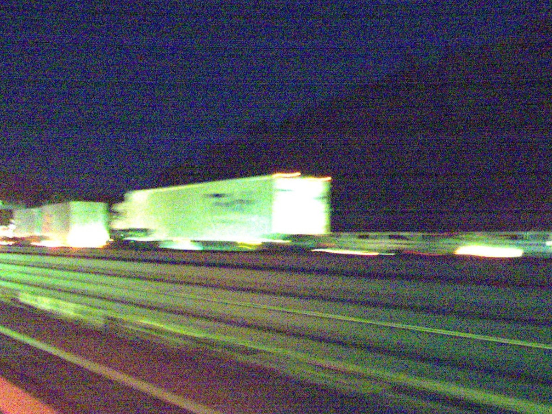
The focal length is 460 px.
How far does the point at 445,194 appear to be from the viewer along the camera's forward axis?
63.8 metres

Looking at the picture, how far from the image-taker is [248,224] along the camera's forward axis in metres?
21.5

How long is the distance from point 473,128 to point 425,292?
69046 mm

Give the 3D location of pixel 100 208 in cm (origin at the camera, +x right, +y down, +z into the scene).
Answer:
(-1419, 15, 3819)

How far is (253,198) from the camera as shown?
70.1 ft

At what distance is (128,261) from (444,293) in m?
3.83

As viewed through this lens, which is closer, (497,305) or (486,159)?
(497,305)

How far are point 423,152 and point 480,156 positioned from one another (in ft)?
36.2

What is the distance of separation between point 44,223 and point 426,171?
5358cm

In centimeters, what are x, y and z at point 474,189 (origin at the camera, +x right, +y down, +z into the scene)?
(3369, -290, 7607)

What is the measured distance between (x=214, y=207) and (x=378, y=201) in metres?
56.1

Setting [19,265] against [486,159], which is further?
[486,159]

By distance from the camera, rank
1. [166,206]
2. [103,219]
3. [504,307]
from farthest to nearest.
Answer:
1. [103,219]
2. [166,206]
3. [504,307]

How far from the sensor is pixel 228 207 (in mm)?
22685

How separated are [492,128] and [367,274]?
66939mm

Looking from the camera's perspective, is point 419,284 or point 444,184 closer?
point 419,284

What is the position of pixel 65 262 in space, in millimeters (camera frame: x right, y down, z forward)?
(-2991, 782, 6724)

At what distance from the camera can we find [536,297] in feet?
7.85

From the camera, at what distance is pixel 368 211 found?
6502cm

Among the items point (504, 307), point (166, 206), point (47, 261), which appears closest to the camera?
point (504, 307)

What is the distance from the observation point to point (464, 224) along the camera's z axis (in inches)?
2070

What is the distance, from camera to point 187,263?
16.4ft

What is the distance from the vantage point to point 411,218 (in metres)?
61.7
